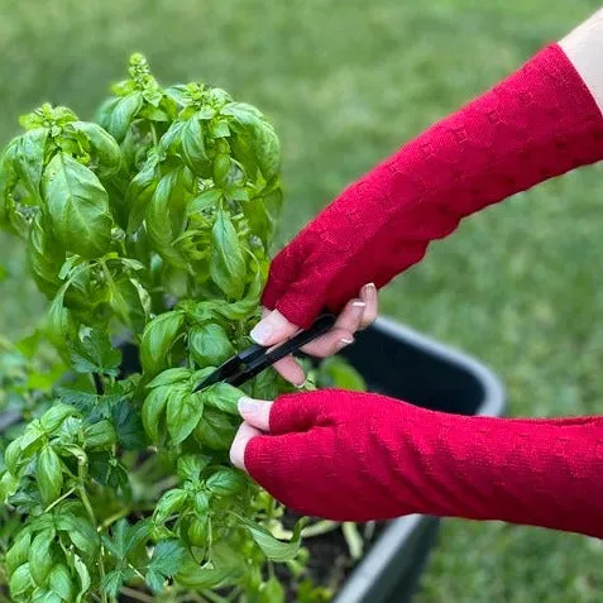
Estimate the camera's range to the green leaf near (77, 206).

40.7 in

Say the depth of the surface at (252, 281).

43.8 in

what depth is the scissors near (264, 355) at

44.0 in

